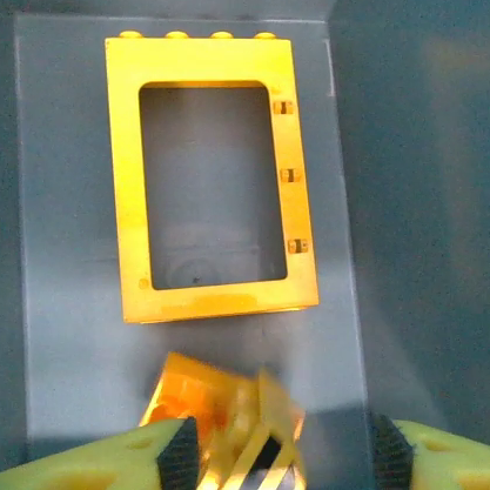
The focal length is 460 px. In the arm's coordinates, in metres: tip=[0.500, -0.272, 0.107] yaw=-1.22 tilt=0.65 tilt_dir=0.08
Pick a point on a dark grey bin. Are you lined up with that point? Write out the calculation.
Dark grey bin: pixel (456, 206)
Going straight down, the gripper lands at: (258, 411)
Offset right in the image ≈ 0.045 m
Offset up in the image ≈ 0.055 m
Image right, in the arm's axes = (cos(yaw), sin(yaw)) = (cos(-1.22), sin(-1.22)) = (0.344, -0.939)
Image up, in the arm's axes = (-sin(yaw), cos(yaw)) = (0.939, 0.344)
Move = offset right × image right + offset up × image up = 0.045 × (0.344, -0.939) + 0.055 × (0.939, 0.344) = (0.067, -0.023) m
Target = tip + move = (0.500, -0.272) + (0.067, -0.023) = (0.567, -0.295) m
Distance to move = √(0.067² + (-0.023)²) = 0.071 m
Lined up (within 0.02 m)? 0.071 ≥ 0.02, so no
